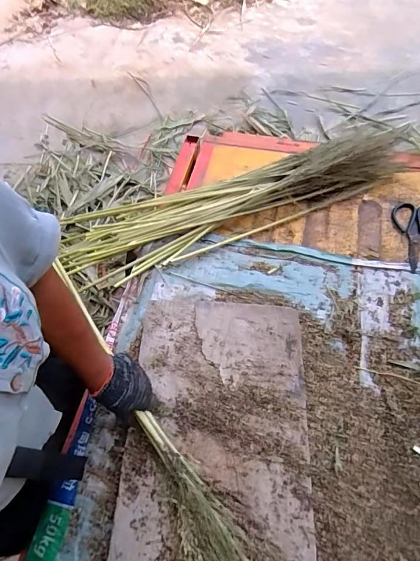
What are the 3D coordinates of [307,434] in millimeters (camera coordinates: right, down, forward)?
(163, 257, 621)

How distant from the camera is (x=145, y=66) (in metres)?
2.377

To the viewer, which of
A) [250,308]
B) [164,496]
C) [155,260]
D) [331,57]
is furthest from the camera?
[331,57]

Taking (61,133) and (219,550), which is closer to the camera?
(219,550)

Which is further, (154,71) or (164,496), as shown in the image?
(154,71)

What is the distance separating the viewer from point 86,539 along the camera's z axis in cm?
58.9

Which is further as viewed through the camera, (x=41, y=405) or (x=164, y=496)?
(x=164, y=496)

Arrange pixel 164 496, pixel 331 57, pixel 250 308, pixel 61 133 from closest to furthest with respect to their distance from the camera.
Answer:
pixel 164 496 < pixel 250 308 < pixel 61 133 < pixel 331 57

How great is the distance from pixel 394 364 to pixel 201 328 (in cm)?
37.7

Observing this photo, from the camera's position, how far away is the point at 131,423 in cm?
60.6

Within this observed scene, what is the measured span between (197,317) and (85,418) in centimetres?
27.8

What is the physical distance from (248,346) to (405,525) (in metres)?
0.365

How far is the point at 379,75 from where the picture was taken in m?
2.192

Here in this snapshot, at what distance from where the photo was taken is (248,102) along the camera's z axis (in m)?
2.057

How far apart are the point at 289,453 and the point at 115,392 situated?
0.976 feet

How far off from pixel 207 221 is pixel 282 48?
6.655ft

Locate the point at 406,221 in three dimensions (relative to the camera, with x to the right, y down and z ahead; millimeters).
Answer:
(472, -143, 892)

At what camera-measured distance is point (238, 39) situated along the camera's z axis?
2401 millimetres

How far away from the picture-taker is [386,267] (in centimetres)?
82.9

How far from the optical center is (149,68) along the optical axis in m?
2.345

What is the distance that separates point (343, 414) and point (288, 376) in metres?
0.113

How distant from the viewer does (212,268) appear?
83.9 centimetres

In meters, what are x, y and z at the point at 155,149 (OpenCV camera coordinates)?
(-0.278, -0.666, 1.890)
